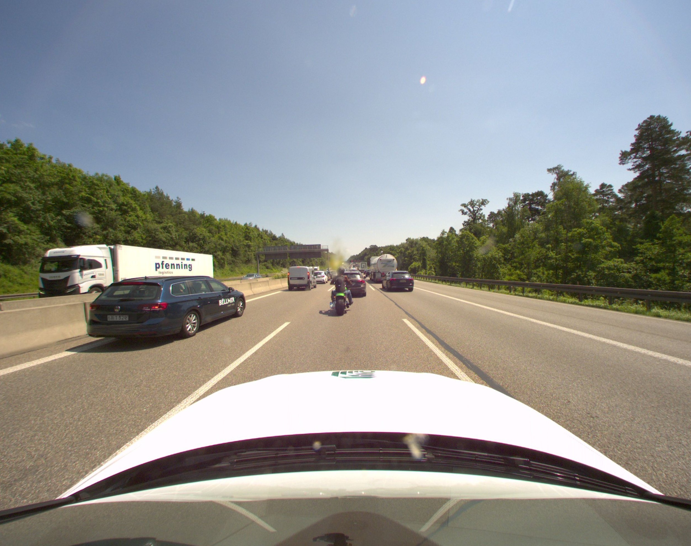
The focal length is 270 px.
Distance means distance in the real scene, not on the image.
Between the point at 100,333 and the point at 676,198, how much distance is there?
53987 millimetres

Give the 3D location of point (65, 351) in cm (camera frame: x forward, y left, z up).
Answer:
(536, 546, -151)

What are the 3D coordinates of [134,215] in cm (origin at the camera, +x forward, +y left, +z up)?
(4513, 3496, 949)

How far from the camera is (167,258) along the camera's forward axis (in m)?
25.7

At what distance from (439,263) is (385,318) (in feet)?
182

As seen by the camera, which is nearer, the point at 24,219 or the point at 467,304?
the point at 467,304

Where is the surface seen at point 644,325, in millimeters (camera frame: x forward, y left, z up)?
(6760, -7645, -1328)

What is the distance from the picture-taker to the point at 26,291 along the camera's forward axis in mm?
25415

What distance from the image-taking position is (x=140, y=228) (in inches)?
1828

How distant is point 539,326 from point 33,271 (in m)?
45.3

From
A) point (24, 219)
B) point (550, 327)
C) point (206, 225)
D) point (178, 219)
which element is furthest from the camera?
point (206, 225)

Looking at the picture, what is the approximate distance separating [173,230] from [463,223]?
2563 inches

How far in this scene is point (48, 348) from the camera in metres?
5.65

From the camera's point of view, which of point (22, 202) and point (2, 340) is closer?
point (2, 340)

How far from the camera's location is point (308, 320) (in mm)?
8331

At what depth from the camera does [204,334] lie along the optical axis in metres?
6.75

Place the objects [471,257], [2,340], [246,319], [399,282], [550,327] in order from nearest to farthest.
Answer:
1. [2,340]
2. [550,327]
3. [246,319]
4. [399,282]
5. [471,257]

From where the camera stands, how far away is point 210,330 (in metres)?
7.03

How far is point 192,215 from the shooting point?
67894 mm

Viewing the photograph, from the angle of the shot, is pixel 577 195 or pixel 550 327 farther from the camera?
pixel 577 195

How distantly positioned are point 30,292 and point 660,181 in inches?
2668

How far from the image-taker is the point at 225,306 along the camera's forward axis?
323 inches

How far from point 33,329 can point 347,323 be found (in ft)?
22.1
